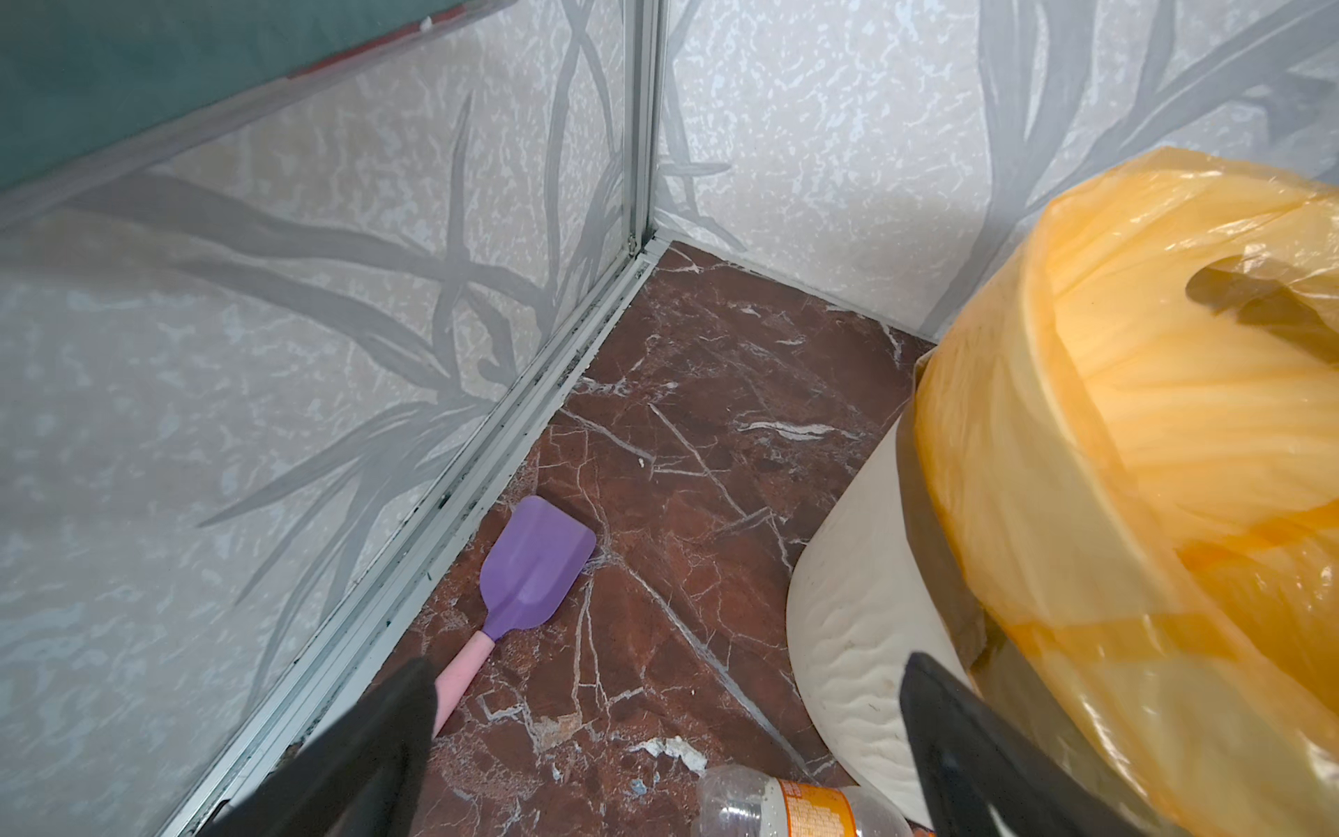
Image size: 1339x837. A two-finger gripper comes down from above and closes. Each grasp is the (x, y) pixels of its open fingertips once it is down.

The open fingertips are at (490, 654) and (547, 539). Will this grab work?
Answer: No

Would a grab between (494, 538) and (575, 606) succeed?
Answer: Yes

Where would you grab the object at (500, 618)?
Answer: [[475, 571], [586, 592]]

